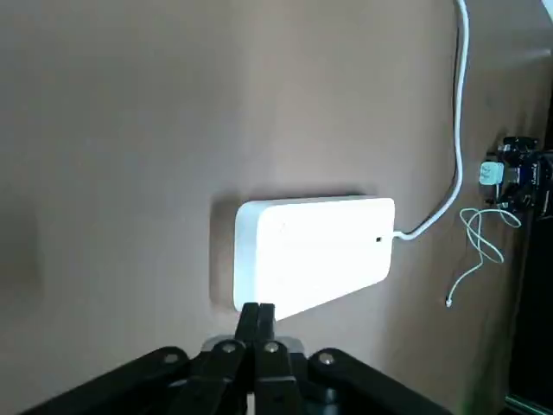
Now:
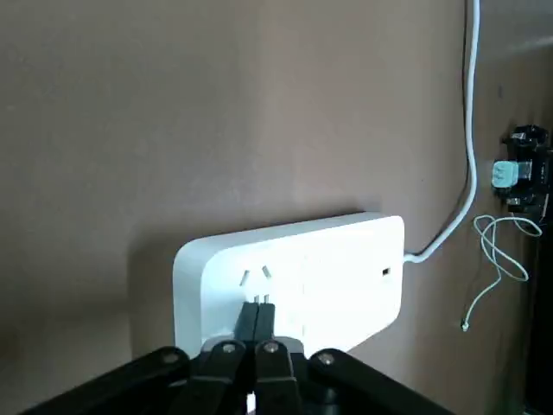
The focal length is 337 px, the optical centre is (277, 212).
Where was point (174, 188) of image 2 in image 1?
[235, 165]
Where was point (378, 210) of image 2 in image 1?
[375, 194]
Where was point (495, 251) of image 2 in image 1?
[479, 239]
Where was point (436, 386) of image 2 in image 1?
[420, 350]
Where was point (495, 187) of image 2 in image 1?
[482, 184]
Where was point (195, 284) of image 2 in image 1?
[249, 227]
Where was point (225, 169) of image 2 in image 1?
[267, 154]
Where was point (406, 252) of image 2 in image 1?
[396, 229]
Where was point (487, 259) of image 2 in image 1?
[472, 247]
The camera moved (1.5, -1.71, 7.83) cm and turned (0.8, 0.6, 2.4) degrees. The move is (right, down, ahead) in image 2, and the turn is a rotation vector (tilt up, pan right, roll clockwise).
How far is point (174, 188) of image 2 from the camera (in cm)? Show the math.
Same point in image 1: (235, 165)
Lens distortion: small
With the camera's turn undone = (235, 165) rotated by (-0.8, -0.6, -2.4) degrees = (230, 172)
Parallax in x = 230 − 174 = 56 px
Pixels from centre = 230 − 277 = -47 px
Depth = (focal length × move right − pixels from centre × move ahead) ÷ parallax = (337 × 1.5 − (-47) × 7.83) ÷ 56 = (505.5 − (-368.01)) ÷ 56 = 873.51 ÷ 56 = 15.6 cm
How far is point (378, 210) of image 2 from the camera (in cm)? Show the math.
Same point in image 1: (375, 194)
Lens distortion: small
With the camera's turn undone = (375, 194) rotated by (-0.8, -0.6, -2.4) degrees = (370, 195)
Parallax in y = 195 − 210 = -15 px
Pixels from centre = 195 − 212 = -17 px
Depth = (focal length × move down − pixels from centre × move ahead) ÷ parallax = (337 × (-1.71) − (-17) × 7.83) ÷ (-15) = (-576.27 − (-133.11)) ÷ (-15) = -443.16 ÷ (-15) = 29.5 cm
